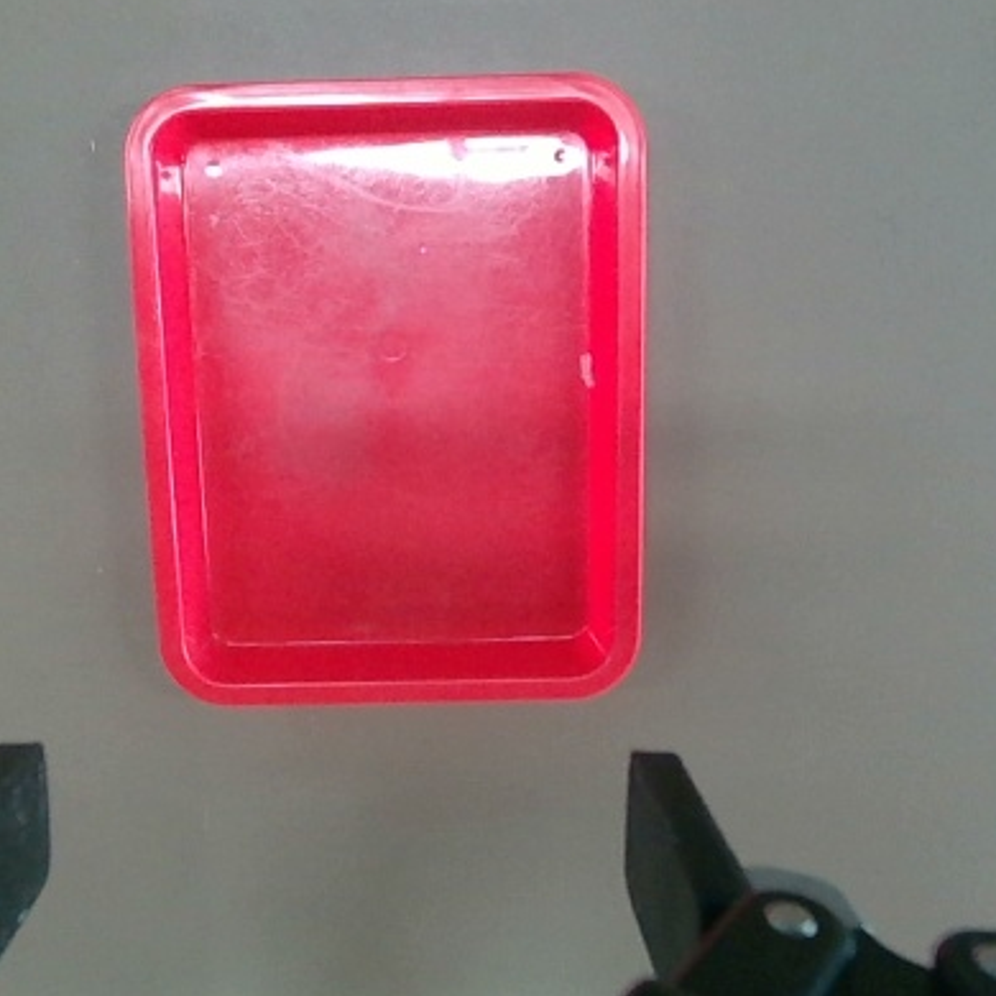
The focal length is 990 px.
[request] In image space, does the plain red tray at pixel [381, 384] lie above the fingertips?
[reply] yes
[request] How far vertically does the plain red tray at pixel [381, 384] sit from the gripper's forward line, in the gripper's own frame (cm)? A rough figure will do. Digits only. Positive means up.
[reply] 3
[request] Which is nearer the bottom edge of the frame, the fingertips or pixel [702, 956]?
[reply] pixel [702, 956]
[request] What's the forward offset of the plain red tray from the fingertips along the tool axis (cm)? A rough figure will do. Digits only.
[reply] 39
